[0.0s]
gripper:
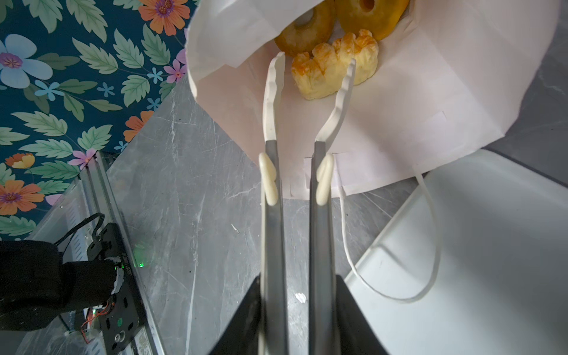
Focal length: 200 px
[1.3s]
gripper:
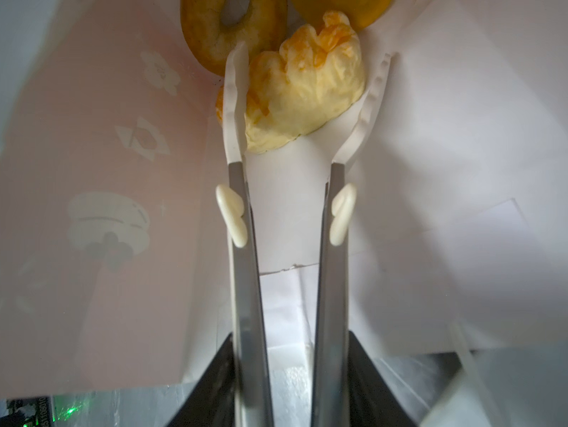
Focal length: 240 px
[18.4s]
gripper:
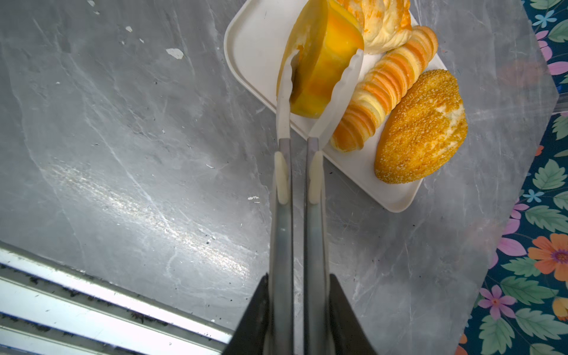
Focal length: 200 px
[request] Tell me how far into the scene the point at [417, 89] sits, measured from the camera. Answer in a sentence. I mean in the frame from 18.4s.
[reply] From where the picture was taken, the point at [417, 89] is about 258 millimetres away.
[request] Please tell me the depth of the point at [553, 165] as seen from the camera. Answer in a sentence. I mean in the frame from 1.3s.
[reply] From the lens, the point at [553, 165] is about 108 millimetres away.
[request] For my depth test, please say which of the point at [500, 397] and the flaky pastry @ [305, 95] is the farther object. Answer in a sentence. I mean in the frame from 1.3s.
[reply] Comparing the flaky pastry @ [305, 95] and the point at [500, 397], the more distant object is the flaky pastry @ [305, 95].
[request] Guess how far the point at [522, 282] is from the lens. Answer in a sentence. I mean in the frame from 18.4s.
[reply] The estimated depth of the point at [522, 282] from the camera is 413 millimetres.
